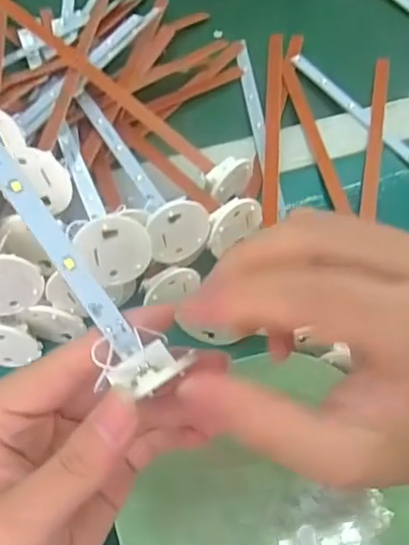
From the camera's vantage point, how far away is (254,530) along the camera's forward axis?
25.1 centimetres

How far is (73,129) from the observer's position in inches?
15.28

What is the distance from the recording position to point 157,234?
293 millimetres

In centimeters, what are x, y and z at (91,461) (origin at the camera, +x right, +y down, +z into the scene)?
(-3.6, 6.1, 16.0)

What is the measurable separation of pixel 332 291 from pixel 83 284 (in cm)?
9.3

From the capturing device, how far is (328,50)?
554 mm

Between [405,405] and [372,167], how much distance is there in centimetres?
26.1

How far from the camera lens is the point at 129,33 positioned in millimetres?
435

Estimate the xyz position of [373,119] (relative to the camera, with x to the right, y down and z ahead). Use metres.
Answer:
(0.127, -0.109, 0.408)

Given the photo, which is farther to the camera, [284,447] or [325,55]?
[325,55]

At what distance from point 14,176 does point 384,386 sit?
15.0 centimetres

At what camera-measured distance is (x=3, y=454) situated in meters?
0.177

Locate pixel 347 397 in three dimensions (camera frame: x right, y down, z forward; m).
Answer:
(0.044, 0.039, 0.153)

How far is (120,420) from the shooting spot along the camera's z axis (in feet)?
0.533

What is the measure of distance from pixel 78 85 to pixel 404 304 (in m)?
0.309

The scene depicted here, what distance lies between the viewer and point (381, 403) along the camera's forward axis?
0.151 metres

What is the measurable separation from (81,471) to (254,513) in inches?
5.24

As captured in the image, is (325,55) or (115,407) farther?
(325,55)

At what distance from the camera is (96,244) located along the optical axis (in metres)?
0.263

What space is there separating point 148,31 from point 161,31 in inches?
0.69
